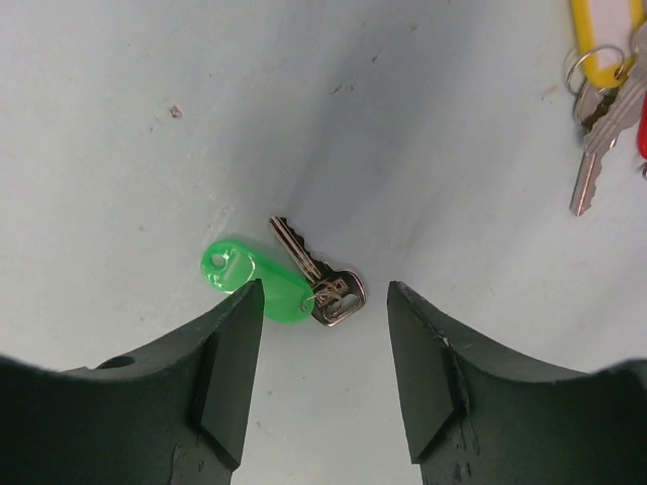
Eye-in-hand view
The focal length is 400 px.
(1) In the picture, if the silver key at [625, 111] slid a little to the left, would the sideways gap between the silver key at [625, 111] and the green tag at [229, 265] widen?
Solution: No.
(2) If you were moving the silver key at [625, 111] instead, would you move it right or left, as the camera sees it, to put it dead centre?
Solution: Left.
